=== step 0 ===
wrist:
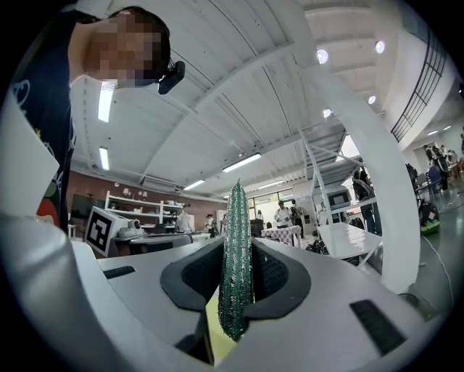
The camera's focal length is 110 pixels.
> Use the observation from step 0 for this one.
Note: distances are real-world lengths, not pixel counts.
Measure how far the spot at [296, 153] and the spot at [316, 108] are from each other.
1.71 m
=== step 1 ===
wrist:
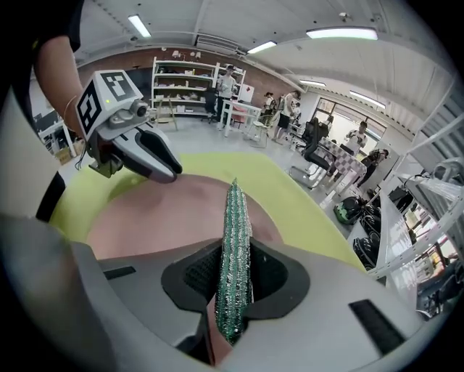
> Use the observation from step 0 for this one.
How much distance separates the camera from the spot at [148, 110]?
1.47 m
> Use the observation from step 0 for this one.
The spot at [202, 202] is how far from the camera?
5.72 m
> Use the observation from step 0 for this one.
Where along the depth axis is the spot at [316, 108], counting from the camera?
1.70 m
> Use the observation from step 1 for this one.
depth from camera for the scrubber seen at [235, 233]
0.08 m
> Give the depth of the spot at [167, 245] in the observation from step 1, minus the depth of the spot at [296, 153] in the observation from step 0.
-3.17 m
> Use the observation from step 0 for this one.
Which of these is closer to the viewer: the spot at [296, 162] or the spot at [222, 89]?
The spot at [222, 89]
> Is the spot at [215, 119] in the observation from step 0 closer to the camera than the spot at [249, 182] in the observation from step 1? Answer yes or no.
No
